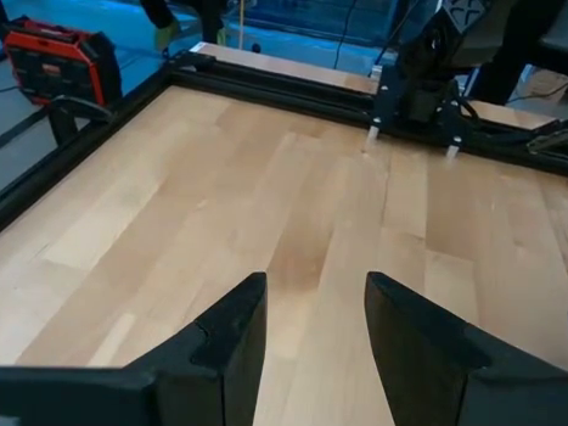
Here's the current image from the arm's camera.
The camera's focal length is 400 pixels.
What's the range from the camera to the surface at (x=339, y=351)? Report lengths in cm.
30.3 centimetres, roughly.
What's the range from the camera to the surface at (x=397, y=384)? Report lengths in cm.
Its depth is about 8.3 centimetres.
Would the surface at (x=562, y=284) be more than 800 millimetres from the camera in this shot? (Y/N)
N
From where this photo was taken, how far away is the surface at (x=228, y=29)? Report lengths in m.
It's about 2.735 metres away.
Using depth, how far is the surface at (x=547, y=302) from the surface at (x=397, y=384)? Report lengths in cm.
The distance is about 35.4 centimetres.
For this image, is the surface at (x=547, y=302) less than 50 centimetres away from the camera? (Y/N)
Y
